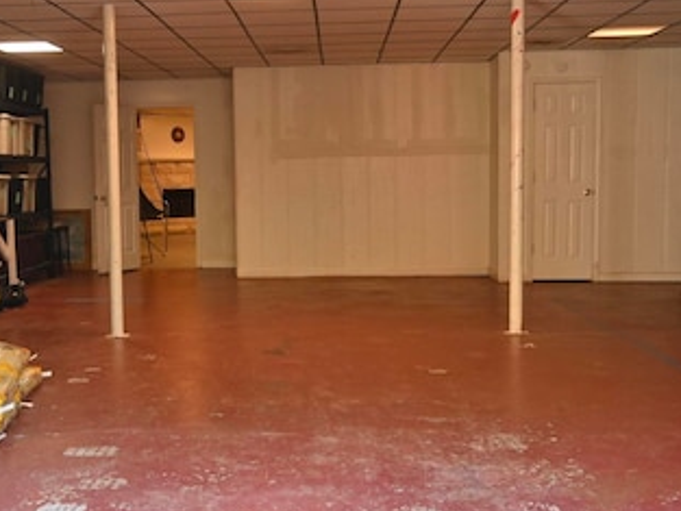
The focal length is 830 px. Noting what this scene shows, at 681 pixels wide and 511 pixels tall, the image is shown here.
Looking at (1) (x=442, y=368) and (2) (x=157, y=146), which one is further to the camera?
(2) (x=157, y=146)

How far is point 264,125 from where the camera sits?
1054cm

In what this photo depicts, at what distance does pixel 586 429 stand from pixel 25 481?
2653 mm

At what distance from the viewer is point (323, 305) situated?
8264mm

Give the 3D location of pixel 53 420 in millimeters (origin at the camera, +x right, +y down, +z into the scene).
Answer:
(-1511, 869, 4252)

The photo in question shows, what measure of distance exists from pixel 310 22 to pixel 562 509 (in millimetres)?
5478

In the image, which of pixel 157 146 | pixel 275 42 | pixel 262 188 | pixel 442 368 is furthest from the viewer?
pixel 157 146

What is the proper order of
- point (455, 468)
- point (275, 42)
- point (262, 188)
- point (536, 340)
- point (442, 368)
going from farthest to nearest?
point (262, 188) > point (275, 42) > point (536, 340) > point (442, 368) > point (455, 468)

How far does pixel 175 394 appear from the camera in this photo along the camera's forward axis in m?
4.81

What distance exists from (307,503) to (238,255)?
766 cm

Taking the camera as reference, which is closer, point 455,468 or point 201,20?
point 455,468

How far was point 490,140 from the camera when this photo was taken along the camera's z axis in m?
10.5

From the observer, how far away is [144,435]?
402cm

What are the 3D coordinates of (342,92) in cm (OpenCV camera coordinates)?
(1, -206, 1050)

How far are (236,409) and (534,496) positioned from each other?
1.78m

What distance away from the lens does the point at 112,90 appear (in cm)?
648

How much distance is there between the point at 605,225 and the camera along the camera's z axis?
9.93 metres

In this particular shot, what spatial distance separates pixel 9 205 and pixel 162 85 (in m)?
2.83

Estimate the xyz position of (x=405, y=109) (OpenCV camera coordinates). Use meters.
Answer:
(0.80, -1.83, 10.51)

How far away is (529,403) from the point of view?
4.67 m

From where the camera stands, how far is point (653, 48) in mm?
9647

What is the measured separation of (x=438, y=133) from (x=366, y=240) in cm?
161

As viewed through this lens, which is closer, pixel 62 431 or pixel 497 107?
pixel 62 431
